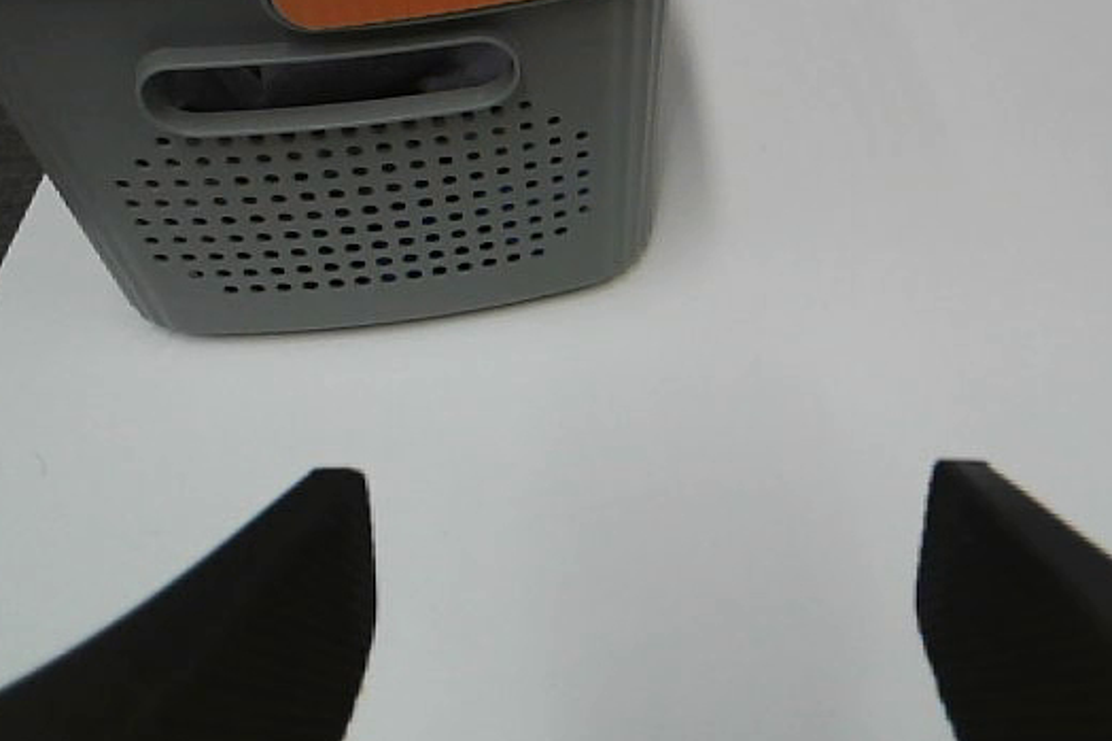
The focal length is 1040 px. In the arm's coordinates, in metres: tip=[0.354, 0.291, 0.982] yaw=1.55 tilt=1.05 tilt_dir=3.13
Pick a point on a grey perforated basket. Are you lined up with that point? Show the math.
Grey perforated basket: at (370, 202)
Where the gripper would land, going straight down: below the picture
Gap right in the picture ~ -0.101 m
Gap up in the picture ~ 0.213 m
Picture right, in the arm's axes = (cos(yaw), sin(yaw)) = (cos(1.55), sin(1.55)) = (0.021, 1.000)
Picture up, in the arm's axes = (-sin(yaw), cos(yaw)) = (-1.000, 0.021)
Move = gap right * picture right + gap up * picture up = -0.101 * (0.021, 1.000) + 0.213 * (-1.000, 0.021) = (-0.215, -0.097) m
Target = tip + move = (0.354, 0.291) + (-0.215, -0.097) = (0.139, 0.194) m
Distance to move = sqrt((-0.215)**2 + (-0.097)**2) = 0.236 m
Lined up (within 0.02 m)? 0.236 >= 0.02, so no
